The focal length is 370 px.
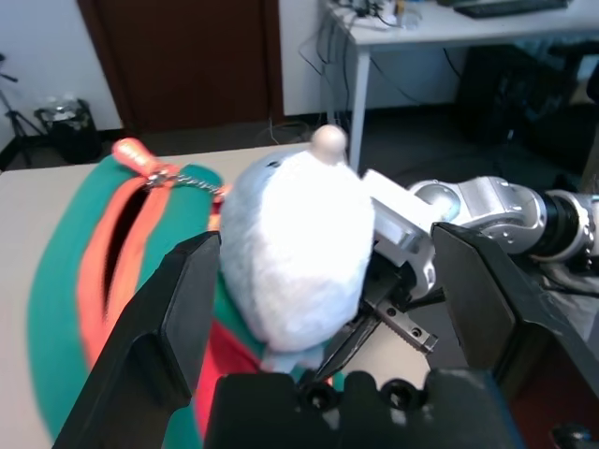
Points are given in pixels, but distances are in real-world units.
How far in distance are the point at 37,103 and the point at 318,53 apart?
5.218 ft

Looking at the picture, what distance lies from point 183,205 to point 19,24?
7.544 feet

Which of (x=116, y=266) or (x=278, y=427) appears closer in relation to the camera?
(x=278, y=427)

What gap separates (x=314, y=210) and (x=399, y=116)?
2376mm

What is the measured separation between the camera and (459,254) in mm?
104

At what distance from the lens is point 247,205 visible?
14.2 centimetres

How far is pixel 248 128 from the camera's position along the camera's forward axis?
2295 mm

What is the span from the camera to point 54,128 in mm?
1956

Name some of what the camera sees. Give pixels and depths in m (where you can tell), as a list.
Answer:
- zipper (121, 234): 0.165 m
- small silver metal chain (192, 181)

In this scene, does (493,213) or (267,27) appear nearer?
(493,213)

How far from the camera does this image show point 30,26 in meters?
1.787

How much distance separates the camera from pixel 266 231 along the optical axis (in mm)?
132

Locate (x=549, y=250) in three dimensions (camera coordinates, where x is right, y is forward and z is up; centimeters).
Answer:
(20.5, 30.5, -1.7)

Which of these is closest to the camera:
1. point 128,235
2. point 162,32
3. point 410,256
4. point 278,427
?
point 278,427

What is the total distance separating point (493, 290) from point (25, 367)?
0.443m

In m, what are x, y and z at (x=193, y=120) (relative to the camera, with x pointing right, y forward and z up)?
(-0.671, 2.268, 0.674)

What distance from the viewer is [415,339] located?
0.750 feet

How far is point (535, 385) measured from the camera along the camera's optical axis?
7.5cm
